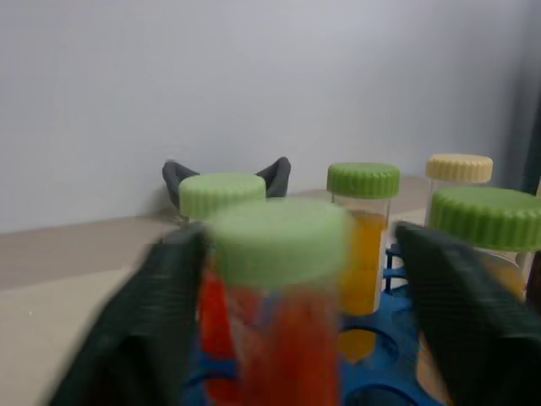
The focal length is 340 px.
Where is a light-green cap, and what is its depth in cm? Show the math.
Position in the image: (209, 194)
Opposite edges: (180, 200), (265, 190)
Size in pixels = sqrt((265 - 180)**2 + (200 - 190)**2) = 86 px
Actual size ~ 3.2 cm
Distance = focal length * actual size / size in pixels = 340 * 3.2 / 86 = 12.7 cm
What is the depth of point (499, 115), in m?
0.890
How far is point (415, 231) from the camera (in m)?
0.095
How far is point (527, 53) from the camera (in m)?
0.884
